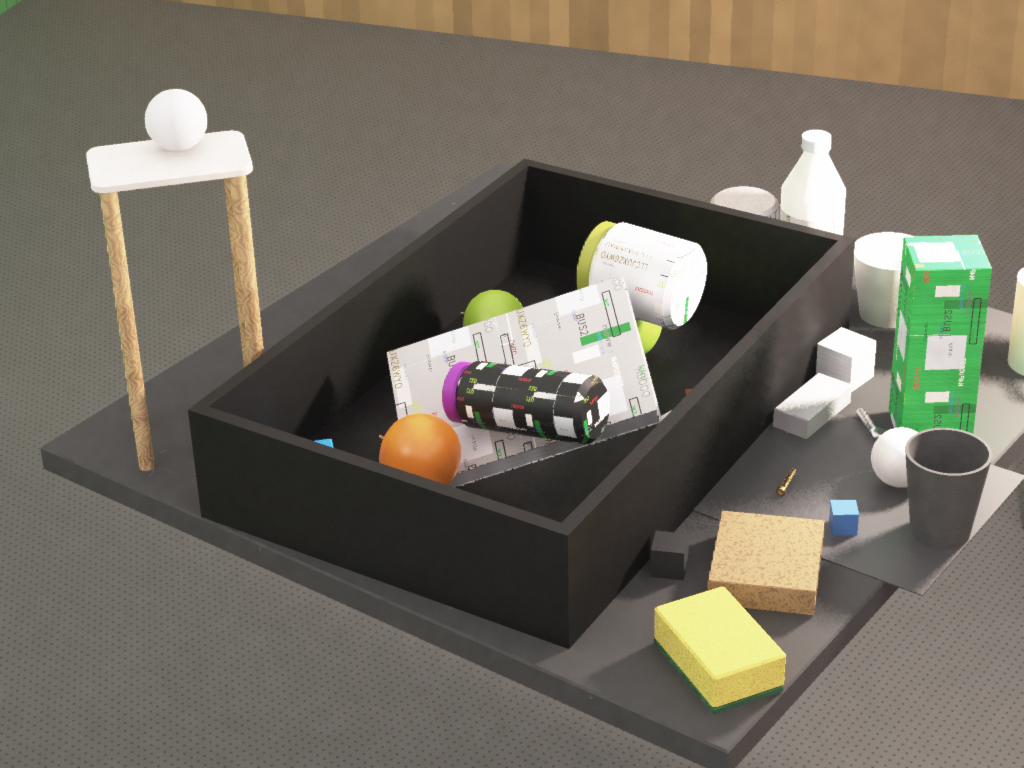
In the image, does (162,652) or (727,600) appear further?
(162,652)

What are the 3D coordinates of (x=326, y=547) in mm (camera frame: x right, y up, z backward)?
(-168, -148, -1878)

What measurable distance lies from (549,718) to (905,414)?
1142 mm

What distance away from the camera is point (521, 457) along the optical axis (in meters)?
1.940

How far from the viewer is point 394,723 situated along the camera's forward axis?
299.7 cm

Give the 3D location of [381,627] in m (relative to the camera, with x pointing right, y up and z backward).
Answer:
(-0.201, -0.375, -3.187)

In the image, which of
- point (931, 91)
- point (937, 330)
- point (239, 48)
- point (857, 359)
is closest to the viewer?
point (937, 330)

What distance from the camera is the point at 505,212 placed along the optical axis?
2.289 meters

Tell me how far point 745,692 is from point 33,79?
3.733 metres

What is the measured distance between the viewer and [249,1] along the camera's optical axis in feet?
17.627

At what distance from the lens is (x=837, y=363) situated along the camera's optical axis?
2.107 metres

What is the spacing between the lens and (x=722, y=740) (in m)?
1.670

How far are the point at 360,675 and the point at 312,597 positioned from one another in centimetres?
21.1

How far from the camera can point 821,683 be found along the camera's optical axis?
305.0 cm

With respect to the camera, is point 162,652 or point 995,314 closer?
point 995,314

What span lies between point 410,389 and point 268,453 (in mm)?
202

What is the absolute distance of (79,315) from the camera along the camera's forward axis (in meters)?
4.037
